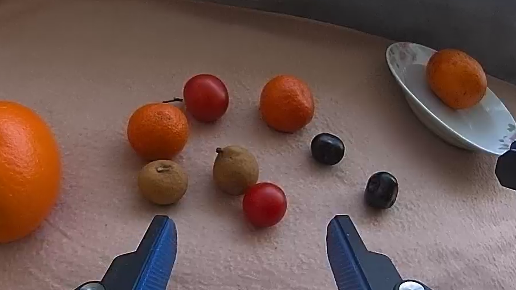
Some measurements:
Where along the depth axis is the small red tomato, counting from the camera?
18.4cm.
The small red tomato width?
2.5cm.
